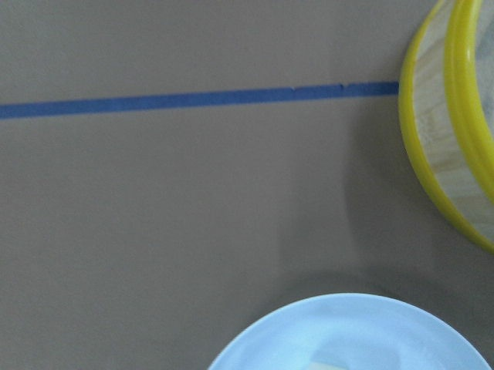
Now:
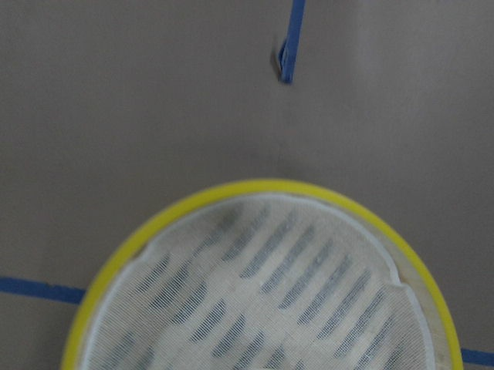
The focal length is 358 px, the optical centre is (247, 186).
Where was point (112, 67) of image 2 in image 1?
out of view
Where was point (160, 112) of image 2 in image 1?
out of view
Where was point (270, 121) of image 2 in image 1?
out of view
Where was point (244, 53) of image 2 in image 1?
out of view
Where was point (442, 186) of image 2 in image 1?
out of view
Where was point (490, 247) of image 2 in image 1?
out of view
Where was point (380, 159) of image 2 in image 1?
out of view
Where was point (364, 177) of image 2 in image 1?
out of view
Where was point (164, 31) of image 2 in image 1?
out of view
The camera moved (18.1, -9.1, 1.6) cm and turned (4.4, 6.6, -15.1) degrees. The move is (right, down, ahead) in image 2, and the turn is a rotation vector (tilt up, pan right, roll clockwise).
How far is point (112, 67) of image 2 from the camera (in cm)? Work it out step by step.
In image 1: out of view, so can't triangulate
Depth ≈ 26.2 cm
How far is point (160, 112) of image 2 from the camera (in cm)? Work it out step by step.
In image 1: out of view, so can't triangulate
Depth ≈ 26.4 cm
